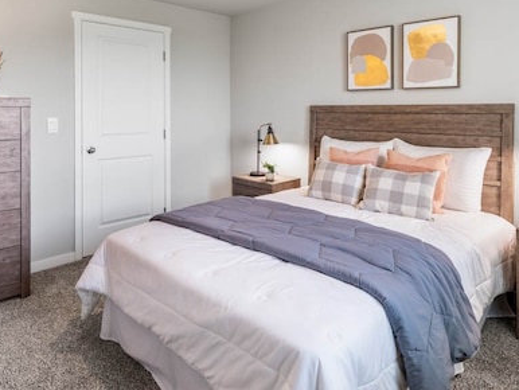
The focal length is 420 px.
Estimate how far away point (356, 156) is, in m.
3.203
